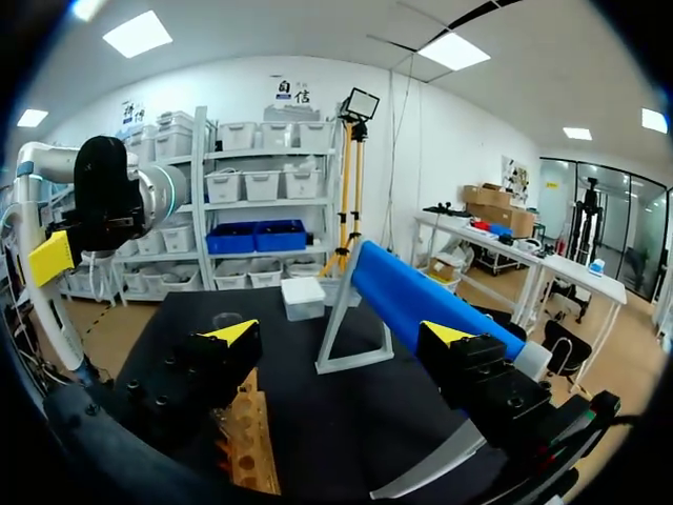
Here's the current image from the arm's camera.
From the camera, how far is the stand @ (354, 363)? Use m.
About 0.40 meters.
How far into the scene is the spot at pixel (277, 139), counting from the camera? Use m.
About 1.60 meters.
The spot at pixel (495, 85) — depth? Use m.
About 1.78 meters.
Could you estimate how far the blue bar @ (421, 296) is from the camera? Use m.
About 0.19 meters.
